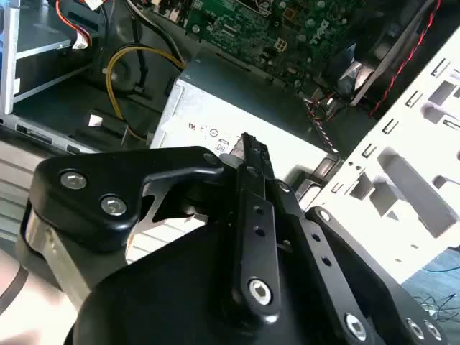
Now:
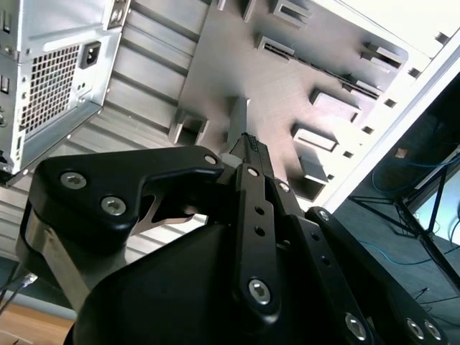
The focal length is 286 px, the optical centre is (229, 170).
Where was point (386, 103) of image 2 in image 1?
out of view
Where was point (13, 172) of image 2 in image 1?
hidden
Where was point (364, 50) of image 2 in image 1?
out of view
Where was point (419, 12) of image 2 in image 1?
out of view
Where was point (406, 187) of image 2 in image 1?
hidden
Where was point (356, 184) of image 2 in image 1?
out of view
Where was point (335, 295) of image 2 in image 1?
on the gripper
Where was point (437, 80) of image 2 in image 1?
out of view
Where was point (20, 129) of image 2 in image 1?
hidden
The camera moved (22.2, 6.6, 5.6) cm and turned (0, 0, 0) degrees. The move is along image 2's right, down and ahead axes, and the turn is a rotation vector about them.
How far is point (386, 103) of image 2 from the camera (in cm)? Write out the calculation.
Match in image 1: out of view, so can't triangulate
Depth ≈ 34.0 cm
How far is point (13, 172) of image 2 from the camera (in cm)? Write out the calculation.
Match in image 1: hidden, so can't triangulate
Depth ≈ 21.0 cm
